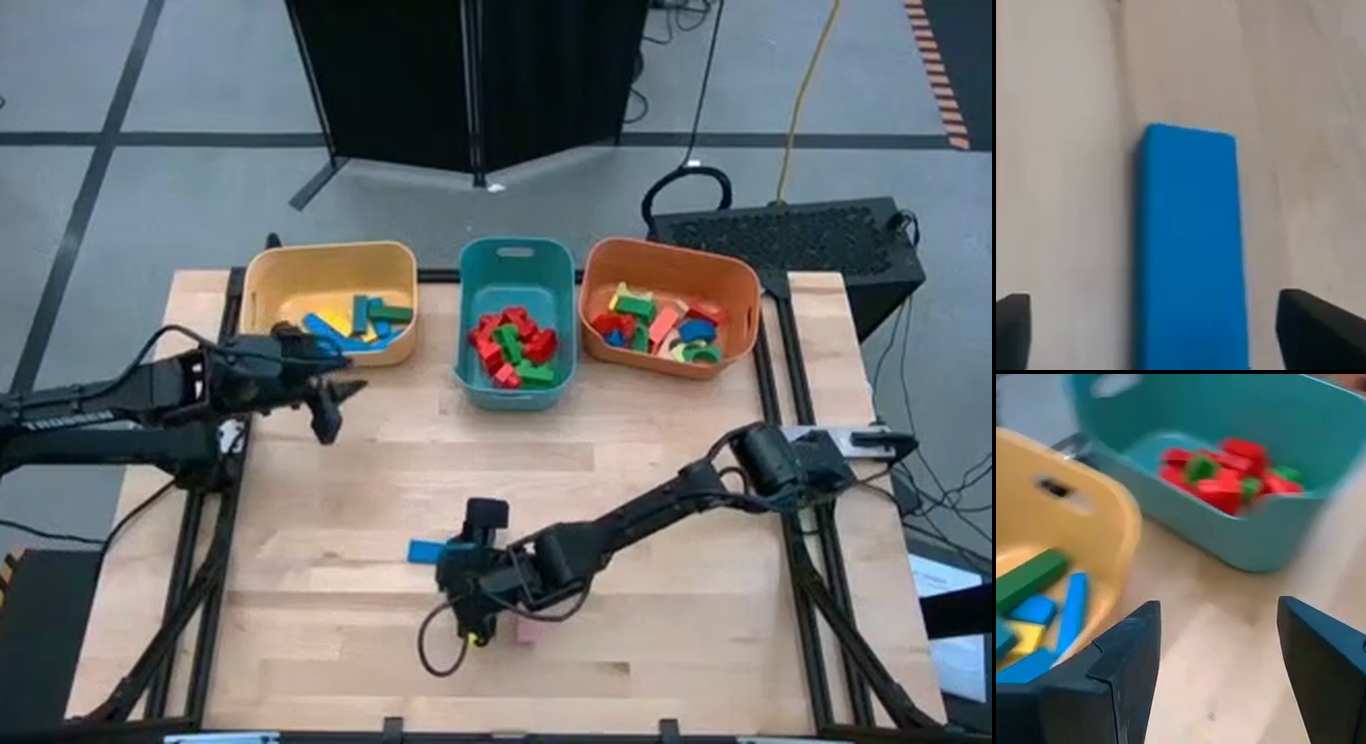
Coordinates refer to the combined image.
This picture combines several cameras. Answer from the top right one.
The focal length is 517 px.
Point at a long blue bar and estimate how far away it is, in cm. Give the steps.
Location: (1193, 285)
Opposite edges: (1131, 284), (1243, 284)
Apparent span = 1243 - 1131 = 112 px
Physical span ~ 3.2 cm
Depth = focal length * physical span / apparent span = 517 * 3.2 / 112 = 14.8 cm
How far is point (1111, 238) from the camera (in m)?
0.15
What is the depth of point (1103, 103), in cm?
17.1
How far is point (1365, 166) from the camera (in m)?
0.18
